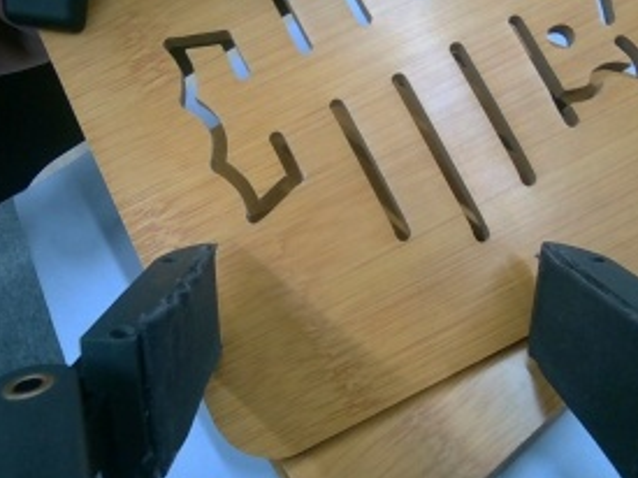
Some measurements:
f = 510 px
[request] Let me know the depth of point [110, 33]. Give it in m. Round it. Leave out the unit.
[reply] 0.14
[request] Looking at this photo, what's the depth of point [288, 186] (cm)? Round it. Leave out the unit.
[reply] 11
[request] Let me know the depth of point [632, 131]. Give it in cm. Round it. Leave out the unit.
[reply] 11
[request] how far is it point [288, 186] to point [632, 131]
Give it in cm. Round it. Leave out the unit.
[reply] 8
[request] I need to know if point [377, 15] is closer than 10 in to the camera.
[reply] Yes
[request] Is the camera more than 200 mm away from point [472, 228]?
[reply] No
